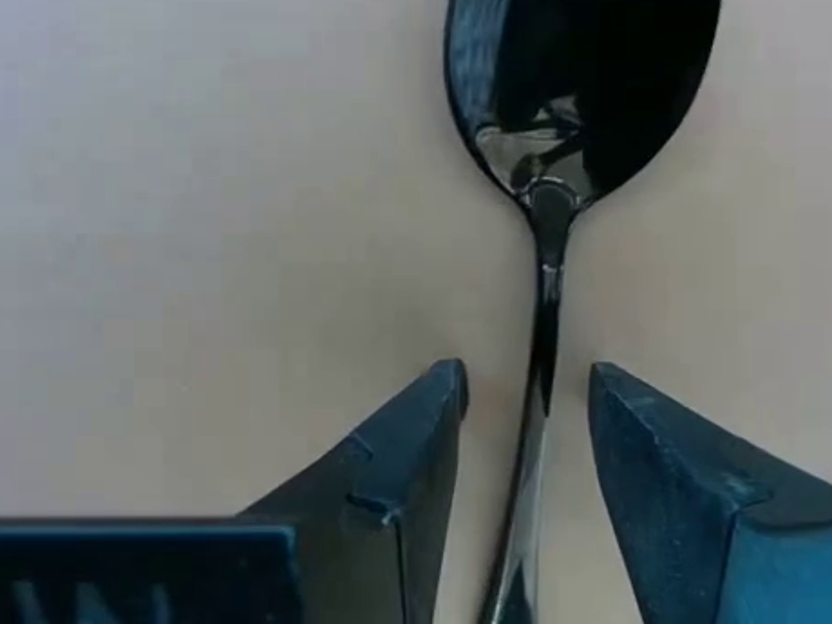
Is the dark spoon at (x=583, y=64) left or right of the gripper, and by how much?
right by 0.5cm

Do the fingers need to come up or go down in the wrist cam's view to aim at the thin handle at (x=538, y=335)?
up

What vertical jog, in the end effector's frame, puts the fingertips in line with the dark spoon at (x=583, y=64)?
up by 5.8cm

